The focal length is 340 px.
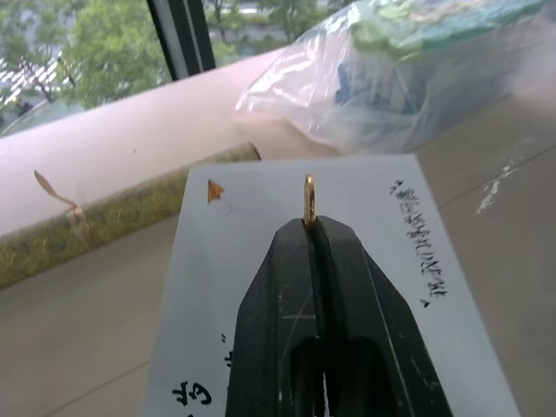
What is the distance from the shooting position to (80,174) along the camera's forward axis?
1.389 feet

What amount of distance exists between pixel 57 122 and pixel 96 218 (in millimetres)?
276

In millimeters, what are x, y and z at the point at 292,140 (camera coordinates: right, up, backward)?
(16, 86, -430)

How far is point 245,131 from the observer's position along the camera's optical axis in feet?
1.472

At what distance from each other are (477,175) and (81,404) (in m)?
0.433

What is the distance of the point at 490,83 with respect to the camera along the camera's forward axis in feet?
1.240

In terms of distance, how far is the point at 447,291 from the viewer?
5.80 inches

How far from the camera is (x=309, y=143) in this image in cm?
42.3

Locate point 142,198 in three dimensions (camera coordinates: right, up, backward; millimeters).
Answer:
(-137, 11, -341)

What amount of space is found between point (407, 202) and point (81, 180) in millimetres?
392

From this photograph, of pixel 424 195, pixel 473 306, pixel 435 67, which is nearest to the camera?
pixel 473 306

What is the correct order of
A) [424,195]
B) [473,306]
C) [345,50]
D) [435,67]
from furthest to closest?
[345,50] > [435,67] > [424,195] > [473,306]

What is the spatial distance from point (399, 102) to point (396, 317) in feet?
1.086

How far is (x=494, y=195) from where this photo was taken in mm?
359

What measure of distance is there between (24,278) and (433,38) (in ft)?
1.507

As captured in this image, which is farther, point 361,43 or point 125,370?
point 361,43

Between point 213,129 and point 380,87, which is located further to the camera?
point 213,129

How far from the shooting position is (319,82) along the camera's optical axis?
429 millimetres

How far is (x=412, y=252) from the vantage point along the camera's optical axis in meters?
0.161

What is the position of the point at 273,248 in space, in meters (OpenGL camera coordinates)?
(-0.001, -0.009, -0.077)

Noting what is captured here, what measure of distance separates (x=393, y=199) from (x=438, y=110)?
0.235 meters

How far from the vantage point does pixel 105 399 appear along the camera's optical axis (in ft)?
0.848
